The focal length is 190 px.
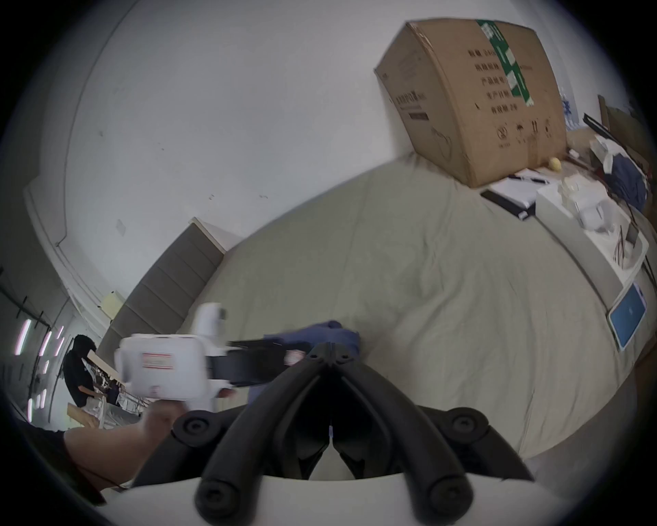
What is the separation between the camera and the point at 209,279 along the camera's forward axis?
1.129 meters

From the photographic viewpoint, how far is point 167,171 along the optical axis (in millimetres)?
995

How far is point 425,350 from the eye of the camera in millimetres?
254

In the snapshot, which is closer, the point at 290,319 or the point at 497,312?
the point at 497,312

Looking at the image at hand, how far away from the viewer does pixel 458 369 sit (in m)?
0.206

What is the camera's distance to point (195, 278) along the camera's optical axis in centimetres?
109.2

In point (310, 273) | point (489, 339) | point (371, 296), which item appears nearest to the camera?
point (489, 339)

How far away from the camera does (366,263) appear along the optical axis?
18.08 inches

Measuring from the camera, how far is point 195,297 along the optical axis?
1045 millimetres

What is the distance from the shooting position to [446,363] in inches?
8.72

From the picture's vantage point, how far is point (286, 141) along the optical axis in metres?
0.917

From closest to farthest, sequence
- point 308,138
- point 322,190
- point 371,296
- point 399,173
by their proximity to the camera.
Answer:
point 371,296 → point 399,173 → point 308,138 → point 322,190

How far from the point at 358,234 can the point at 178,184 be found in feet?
4.492

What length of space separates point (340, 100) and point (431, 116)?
1.743ft

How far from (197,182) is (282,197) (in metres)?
0.638

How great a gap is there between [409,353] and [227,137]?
1291mm

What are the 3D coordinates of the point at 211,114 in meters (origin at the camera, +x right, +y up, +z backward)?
(-0.680, 0.866, -0.782)

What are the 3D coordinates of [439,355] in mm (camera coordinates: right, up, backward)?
(163, -136, -236)

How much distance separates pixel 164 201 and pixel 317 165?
127.0cm

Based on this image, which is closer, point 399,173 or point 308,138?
point 399,173

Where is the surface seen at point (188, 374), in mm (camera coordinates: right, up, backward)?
(-137, -108, -138)

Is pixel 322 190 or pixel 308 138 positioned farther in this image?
pixel 322 190

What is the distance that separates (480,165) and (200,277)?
1.529 metres
